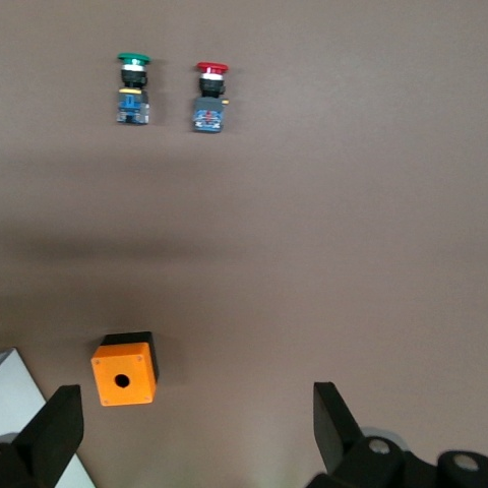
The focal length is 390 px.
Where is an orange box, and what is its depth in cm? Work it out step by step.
Pixel: (125, 373)
Opposite edges: (121, 344), (126, 405)
Apparent size = sqrt((126 - 121)^2 + (405 - 344)^2) = 61 px
True size: about 8.6 cm
Depth = focal length * true size / apparent size = 390 * 8.6 / 61 = 55.0 cm
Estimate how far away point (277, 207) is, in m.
0.53
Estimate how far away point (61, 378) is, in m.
0.61
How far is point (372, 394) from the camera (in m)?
0.61
